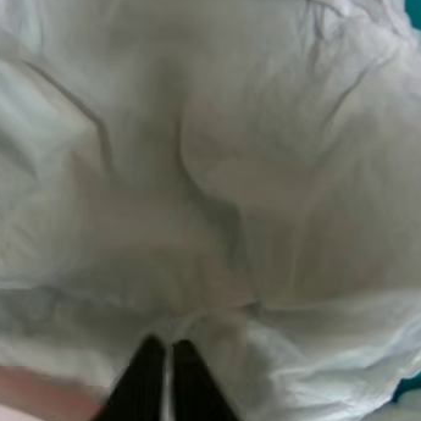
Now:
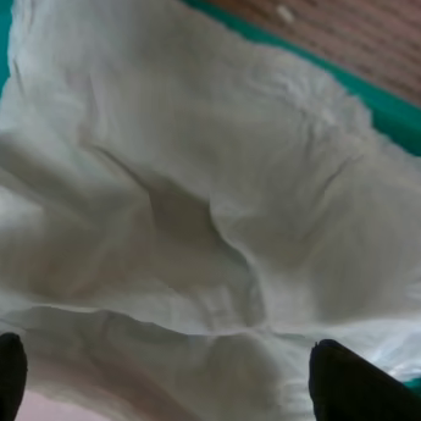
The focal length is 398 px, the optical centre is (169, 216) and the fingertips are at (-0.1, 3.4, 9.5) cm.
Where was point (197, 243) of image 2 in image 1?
[161, 192]
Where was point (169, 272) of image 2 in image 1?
[122, 233]
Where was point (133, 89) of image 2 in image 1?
out of view
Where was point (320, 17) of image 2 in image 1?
out of view
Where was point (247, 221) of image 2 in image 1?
[228, 157]
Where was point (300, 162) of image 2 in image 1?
[304, 72]
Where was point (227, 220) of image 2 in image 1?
[201, 157]
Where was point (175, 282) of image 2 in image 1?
[129, 245]
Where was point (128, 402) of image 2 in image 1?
[78, 400]
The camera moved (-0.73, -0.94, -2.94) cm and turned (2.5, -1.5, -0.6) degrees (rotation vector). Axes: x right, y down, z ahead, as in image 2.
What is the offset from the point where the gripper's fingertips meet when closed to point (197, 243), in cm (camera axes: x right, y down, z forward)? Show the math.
In image 1: (161, 192)
Lens distortion: small
Corrected for the turn = (161, 192) rotated by (-2.5, 1.5, 0.6) degrees = (172, 209)
Parallax in y = 209 − 243 = -34 px
Pixels from centre = 209 − 216 = -7 px
Depth = (focal length × move down − pixels from centre × move ahead) ÷ parallax = (398 × (-0.94) − (-7) × (-2.94)) ÷ (-34) = (-374.12 − 20.58) ÷ (-34) = -394.7 ÷ (-34) = 11.6 cm
Right of the camera = (x − centre x) × depth ÷ focal length = (197 − 169) × 11.6 ÷ 398 = 0.8 cm
Down from the camera = (y − centre y) × depth ÷ focal length = (243 − 216) × 11.6 ÷ 398 = 0.8 cm
Offset = (right, down, depth) − fingertips = (0.8, 0.8, 11.6) − (-0.1, 3.4, 9.5) = (0.9, -2.6, 2.1) cm
Between the fingers? no
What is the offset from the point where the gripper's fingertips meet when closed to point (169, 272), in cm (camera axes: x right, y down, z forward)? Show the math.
In image 1: (122, 233)
Lens distortion: small
Corrected for the turn = (122, 233) rotated by (-2.5, 1.5, 0.6) degrees = (132, 250)
Parallax in x = 132 − 169 = -37 px
Pixels from centre = 132 − 169 = -37 px
Depth = (focal length × move right − pixels from centre × move ahead) ÷ parallax = (398 × (-0.73) − (-37) × (-2.94)) ÷ (-37) = (-290.54 − 108.78) ÷ (-37) = -399.32 ÷ (-37) = 10.8 cm
Right of the camera = (x − centre x) × depth ÷ focal length = (169 − 169) × 10.8 ÷ 398 = 0.0 cm
Down from the camera = (y − centre y) × depth ÷ focal length = (272 − 216) × 10.8 ÷ 398 = 1.5 cm
Offset = (right, down, depth) − fingertips = (0.0, 1.5, 10.8) − (-0.1, 3.4, 9.5) = (0.1, -1.9, 1.3) cm
Between the fingers? no
